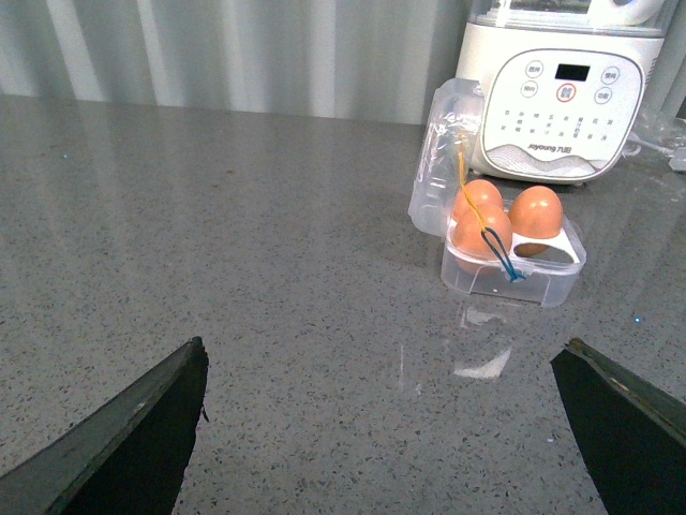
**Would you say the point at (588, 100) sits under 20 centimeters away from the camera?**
No.

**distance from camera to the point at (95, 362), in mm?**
Approx. 251 millimeters.

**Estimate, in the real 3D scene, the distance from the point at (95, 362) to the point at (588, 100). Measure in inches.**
Approx. 19.6 inches.

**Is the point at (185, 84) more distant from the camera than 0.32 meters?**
Yes.

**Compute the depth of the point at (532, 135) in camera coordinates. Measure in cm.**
Approx. 46.5 centimeters.

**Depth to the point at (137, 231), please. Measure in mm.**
Approx. 382 millimeters.

